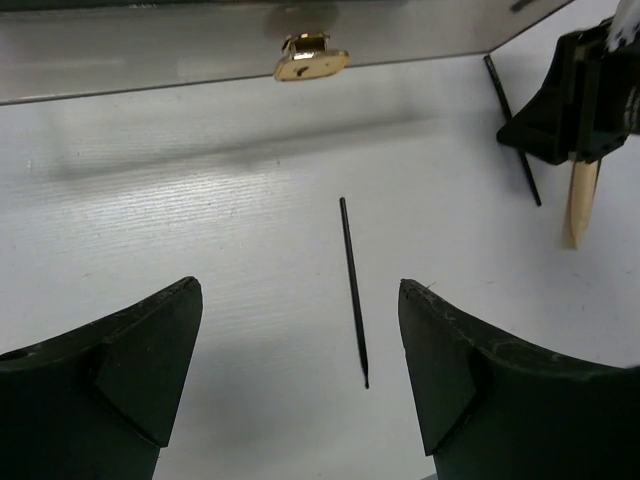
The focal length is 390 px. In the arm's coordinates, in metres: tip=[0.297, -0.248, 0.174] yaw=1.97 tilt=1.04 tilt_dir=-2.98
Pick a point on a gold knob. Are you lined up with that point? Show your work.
Gold knob: at (307, 60)
Where the gripper would land if lowered straight down: (230, 286)
Offset right in the image ≈ 0.015 m
Offset up in the image ≈ 0.112 m
Image right, in the arm's axes = (cos(yaw), sin(yaw)) = (cos(1.97), sin(1.97)) = (-0.389, 0.921)
Image up, in the arm's axes = (-sin(yaw), cos(yaw)) = (-0.921, -0.389)
Move = offset right * image right + offset up * image up = 0.015 * (-0.389, 0.921) + 0.112 * (-0.921, -0.389) = (-0.109, -0.030) m
New position = tip + move = (0.297, -0.248) + (-0.109, -0.030) = (0.188, -0.278) m
Distance to move = sqrt((-0.109)^2 + (-0.030)^2) = 0.113 m
Lined up (within 0.02 m)? 0.113 >= 0.02, so no
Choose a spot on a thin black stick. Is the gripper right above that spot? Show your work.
Thin black stick: at (343, 202)
Where the gripper would land if lowered straight down: (230, 286)
Offset right in the image ≈ 0.093 m
Offset up in the image ≈ 0.071 m
Image right, in the arm's axes = (cos(yaw), sin(yaw)) = (cos(1.97), sin(1.97)) = (-0.389, 0.921)
Image up, in the arm's axes = (-sin(yaw), cos(yaw)) = (-0.921, -0.389)
Move = offset right * image right + offset up * image up = 0.093 * (-0.389, 0.921) + 0.071 * (-0.921, -0.389) = (-0.102, 0.058) m
New position = tip + move = (0.297, -0.248) + (-0.102, 0.058) = (0.195, -0.190) m
Distance to move = sqrt((-0.102)^2 + 0.058^2) = 0.117 m
Lined up (within 0.02 m)? 0.117 >= 0.02, so no
